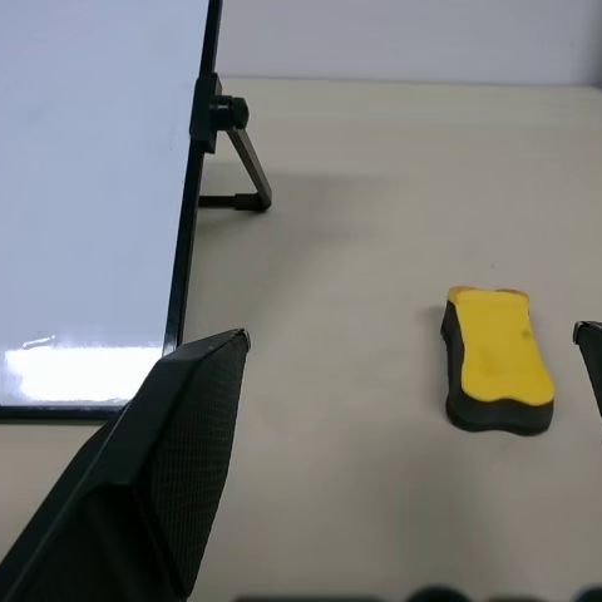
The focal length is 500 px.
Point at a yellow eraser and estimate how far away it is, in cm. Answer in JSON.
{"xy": [501, 383], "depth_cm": 18.7}
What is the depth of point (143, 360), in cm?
18.4
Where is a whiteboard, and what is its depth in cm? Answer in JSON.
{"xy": [80, 97], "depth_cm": 21.4}
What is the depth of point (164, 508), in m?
0.062
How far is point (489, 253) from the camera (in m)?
0.297
